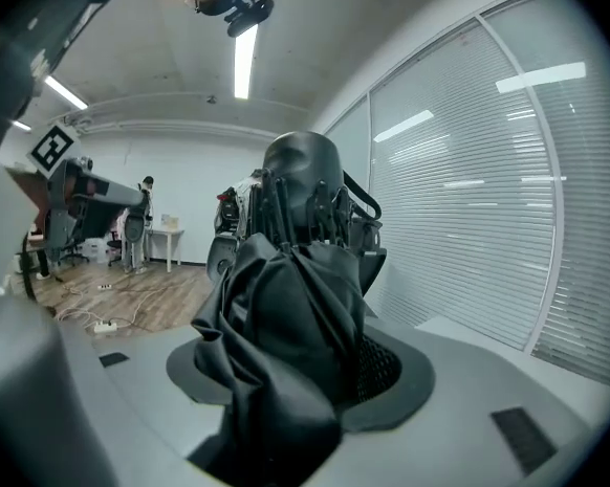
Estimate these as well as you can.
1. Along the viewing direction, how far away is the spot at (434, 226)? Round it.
Somewhere near 68 cm.
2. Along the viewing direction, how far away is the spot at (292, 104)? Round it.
Somewhere near 250 cm.
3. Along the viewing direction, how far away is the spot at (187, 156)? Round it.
Somewhere near 247 cm.
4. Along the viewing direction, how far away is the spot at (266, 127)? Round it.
Somewhere near 278 cm.
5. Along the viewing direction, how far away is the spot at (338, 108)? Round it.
Somewhere near 153 cm.
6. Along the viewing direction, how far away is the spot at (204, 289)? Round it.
Somewhere near 205 cm.
